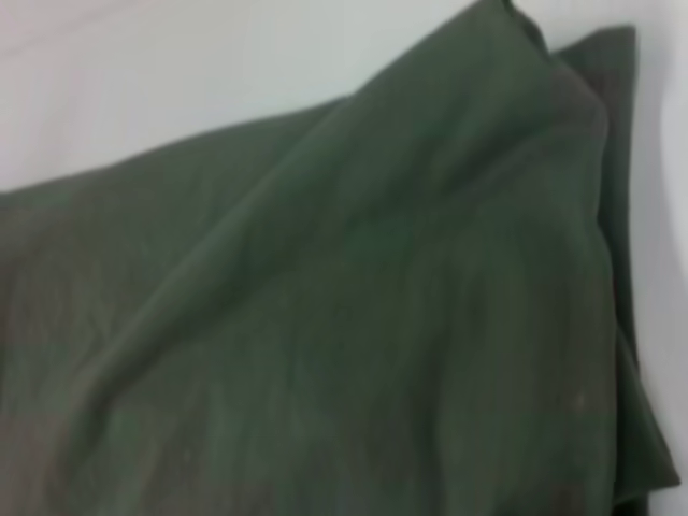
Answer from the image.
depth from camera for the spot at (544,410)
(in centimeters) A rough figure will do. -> The distance from the camera to the spot at (544,410) is 21 centimeters.
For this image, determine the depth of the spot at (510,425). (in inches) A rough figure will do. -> In camera coordinates, the spot at (510,425) has a depth of 9 inches.
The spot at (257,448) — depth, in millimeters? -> Seen from the camera, the spot at (257,448) lies at a depth of 273 millimeters.
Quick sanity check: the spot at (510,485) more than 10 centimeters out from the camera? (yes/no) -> Yes
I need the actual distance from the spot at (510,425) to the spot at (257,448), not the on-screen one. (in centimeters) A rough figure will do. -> In the real scene, the spot at (510,425) and the spot at (257,448) are separated by 11 centimeters, point to point.
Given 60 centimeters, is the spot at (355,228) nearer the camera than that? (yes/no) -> Yes
